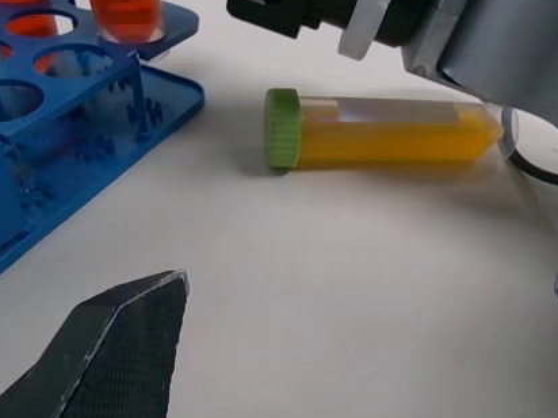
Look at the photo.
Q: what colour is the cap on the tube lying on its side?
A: green
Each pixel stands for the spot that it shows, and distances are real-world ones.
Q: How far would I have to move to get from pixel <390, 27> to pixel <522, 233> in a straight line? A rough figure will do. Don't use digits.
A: One hundred three millimetres.
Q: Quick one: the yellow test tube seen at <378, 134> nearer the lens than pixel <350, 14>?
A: No.
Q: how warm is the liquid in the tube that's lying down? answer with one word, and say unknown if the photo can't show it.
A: unknown
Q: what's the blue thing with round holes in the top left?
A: a test tube rack
